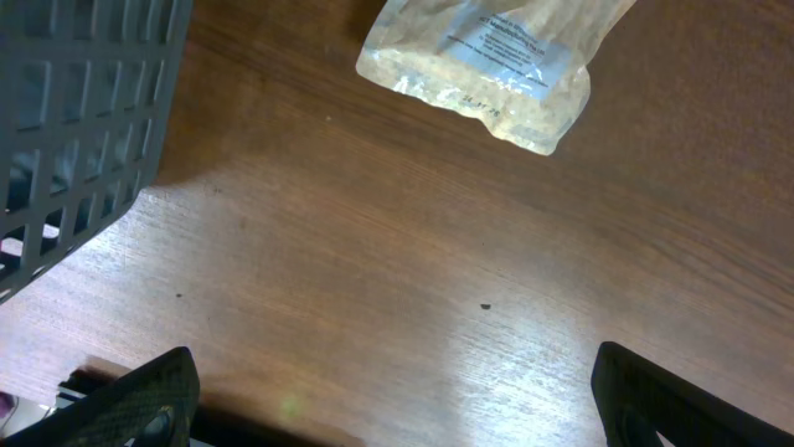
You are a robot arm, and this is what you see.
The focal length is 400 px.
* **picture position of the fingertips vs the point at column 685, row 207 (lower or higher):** lower
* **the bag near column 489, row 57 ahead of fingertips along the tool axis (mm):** 184
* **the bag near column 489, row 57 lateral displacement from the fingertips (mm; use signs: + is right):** 53
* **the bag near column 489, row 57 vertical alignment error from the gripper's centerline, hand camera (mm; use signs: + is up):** 56
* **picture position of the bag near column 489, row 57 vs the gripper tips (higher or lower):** higher
